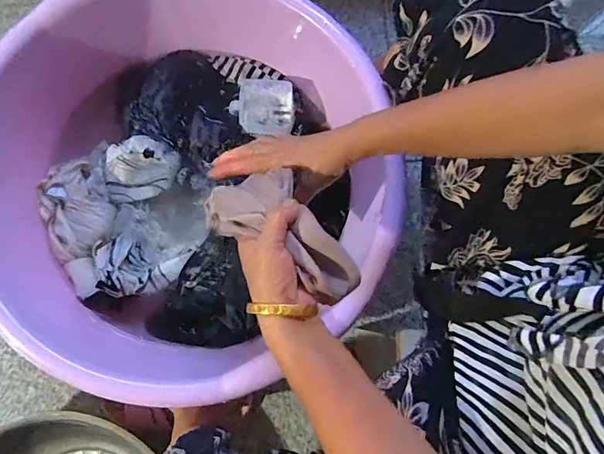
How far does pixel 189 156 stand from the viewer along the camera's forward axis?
688 millimetres

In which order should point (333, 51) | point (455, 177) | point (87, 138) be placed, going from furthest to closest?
point (87, 138) → point (333, 51) → point (455, 177)

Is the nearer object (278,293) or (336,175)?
(278,293)

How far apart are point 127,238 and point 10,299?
0.589 ft

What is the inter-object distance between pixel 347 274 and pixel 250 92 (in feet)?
1.404

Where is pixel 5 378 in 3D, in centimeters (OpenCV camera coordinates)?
(-48.0, 24.5, 69.0)

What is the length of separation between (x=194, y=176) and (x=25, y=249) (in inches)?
10.21

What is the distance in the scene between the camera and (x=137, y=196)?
2.216 ft

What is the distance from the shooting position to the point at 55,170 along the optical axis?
660mm

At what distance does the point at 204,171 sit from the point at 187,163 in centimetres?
2.9

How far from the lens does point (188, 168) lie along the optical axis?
686 millimetres

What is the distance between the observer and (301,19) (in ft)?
2.049

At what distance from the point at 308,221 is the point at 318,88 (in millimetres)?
384

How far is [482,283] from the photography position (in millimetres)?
413

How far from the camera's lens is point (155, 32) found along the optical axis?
2.220 ft

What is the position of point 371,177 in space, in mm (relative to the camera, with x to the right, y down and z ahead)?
(98, -70, 625)

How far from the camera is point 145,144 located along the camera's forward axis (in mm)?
673

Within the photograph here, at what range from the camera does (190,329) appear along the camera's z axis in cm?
64.0

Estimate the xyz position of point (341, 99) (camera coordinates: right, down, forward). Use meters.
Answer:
(0.059, -0.192, 0.662)

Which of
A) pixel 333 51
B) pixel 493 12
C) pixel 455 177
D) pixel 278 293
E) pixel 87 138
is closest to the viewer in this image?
pixel 278 293

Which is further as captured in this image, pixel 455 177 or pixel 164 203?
pixel 164 203

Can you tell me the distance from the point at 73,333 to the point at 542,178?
0.557 metres

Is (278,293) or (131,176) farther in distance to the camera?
(131,176)
